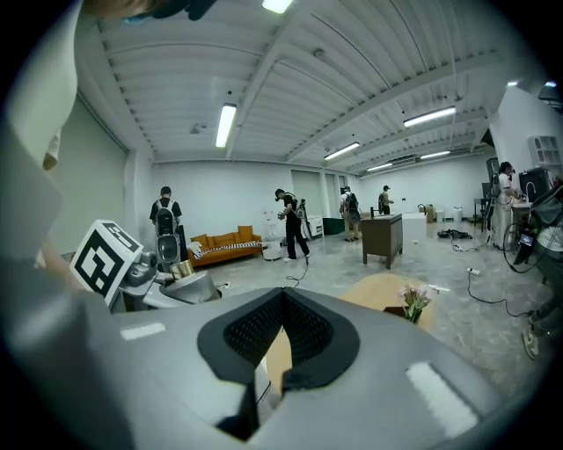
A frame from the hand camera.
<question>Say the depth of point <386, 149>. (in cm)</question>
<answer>Approximately 342.7 cm.</answer>
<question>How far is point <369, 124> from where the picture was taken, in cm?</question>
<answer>Approximately 226.2 cm.</answer>
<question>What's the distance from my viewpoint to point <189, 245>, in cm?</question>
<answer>Approximately 251.6 cm.</answer>
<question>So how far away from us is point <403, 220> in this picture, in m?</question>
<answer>Approximately 2.354 m.</answer>
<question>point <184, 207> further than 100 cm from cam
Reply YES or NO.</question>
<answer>YES.</answer>
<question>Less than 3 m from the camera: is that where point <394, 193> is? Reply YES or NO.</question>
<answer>NO.</answer>
